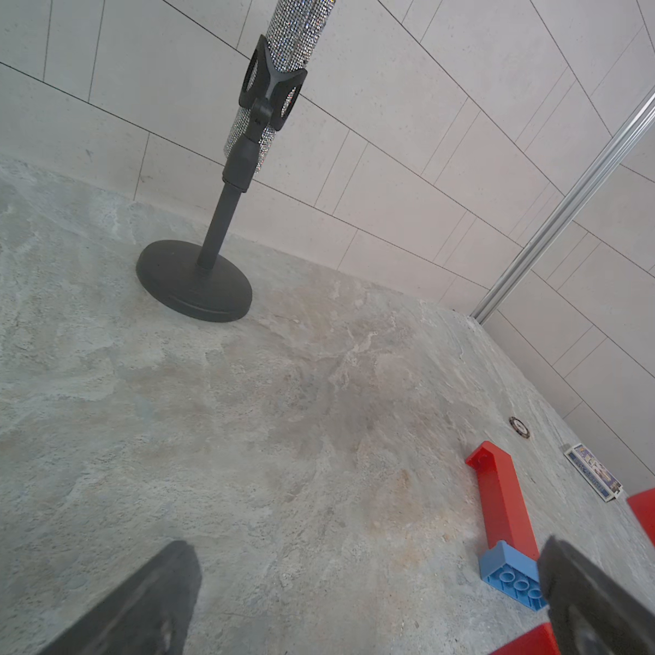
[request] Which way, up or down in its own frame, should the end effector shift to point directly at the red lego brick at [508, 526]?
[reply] down
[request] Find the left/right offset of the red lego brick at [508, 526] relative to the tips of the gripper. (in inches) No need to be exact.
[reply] right by 5 in
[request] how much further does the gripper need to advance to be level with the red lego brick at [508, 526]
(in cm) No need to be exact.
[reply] 16 cm
